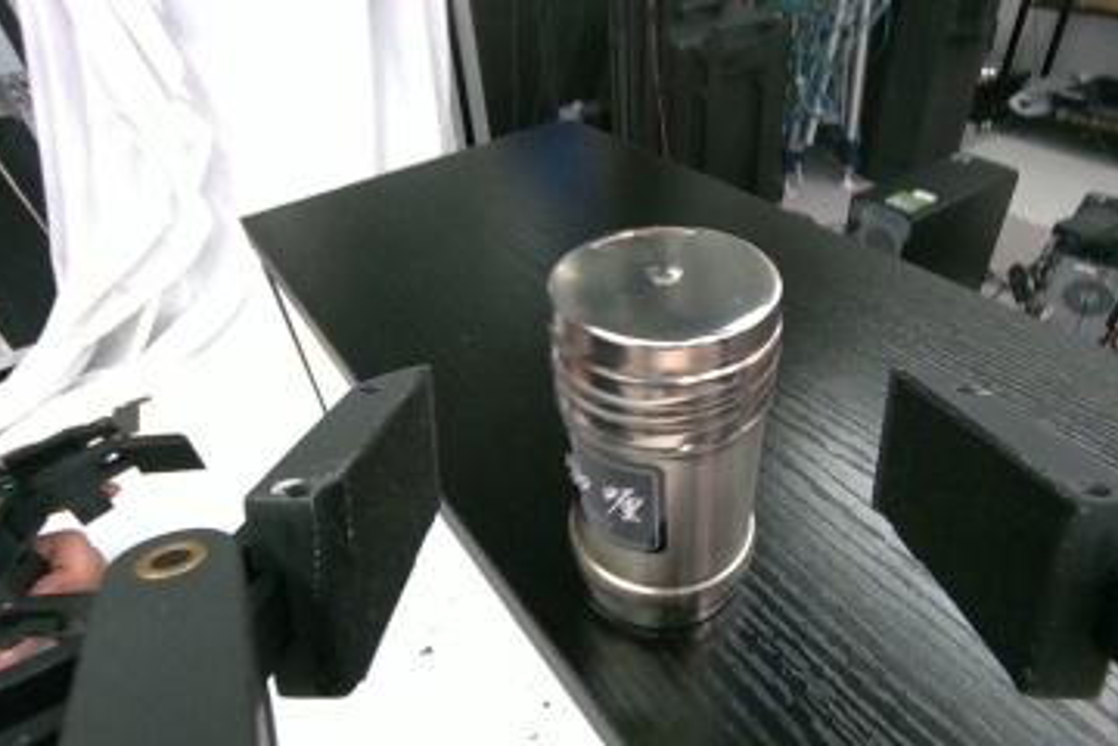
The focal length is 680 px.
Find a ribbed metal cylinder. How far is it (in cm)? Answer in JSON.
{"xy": [663, 421], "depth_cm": 11.3}
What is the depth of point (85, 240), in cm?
150.0
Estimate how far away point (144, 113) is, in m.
1.455
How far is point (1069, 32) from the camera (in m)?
2.611
